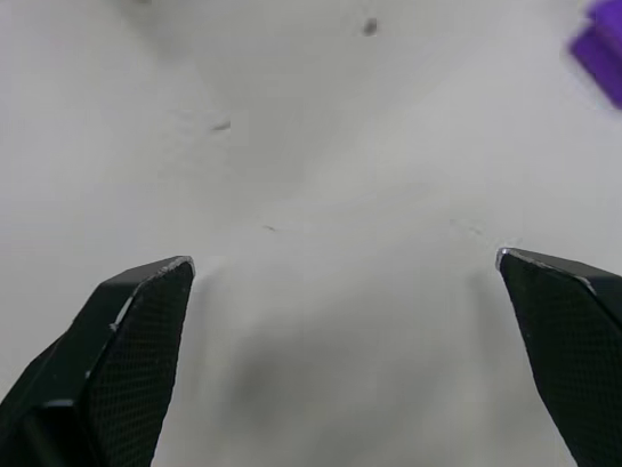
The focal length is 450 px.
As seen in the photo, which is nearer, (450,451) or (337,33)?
(450,451)

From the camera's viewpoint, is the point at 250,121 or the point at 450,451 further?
the point at 250,121

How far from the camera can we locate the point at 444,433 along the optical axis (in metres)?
0.10

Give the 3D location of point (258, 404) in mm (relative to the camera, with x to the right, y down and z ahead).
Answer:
(-13, 41, 106)

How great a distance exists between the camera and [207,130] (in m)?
0.13

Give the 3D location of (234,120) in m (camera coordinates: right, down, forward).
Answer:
(-0.023, -0.034, 0.136)

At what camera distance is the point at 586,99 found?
144 millimetres

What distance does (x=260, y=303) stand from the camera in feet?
0.38

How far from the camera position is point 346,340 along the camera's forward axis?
0.11 metres

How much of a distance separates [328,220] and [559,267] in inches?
2.35

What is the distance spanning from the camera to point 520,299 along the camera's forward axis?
0.09m

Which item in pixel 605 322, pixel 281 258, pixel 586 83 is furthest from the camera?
pixel 586 83

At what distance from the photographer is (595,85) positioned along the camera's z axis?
0.479ft

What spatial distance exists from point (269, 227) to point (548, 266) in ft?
0.23

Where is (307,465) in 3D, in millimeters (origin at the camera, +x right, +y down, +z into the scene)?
(-1, 53, 101)

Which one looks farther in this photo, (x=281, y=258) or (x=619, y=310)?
(x=281, y=258)

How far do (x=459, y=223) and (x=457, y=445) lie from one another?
5.6 centimetres

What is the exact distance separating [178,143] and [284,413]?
3.20 inches

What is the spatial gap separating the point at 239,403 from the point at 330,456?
0.080 feet

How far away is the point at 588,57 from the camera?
139mm

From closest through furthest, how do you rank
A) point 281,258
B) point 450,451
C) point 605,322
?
point 605,322, point 450,451, point 281,258

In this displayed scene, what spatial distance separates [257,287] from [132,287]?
1.88 inches

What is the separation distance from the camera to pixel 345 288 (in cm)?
11.7
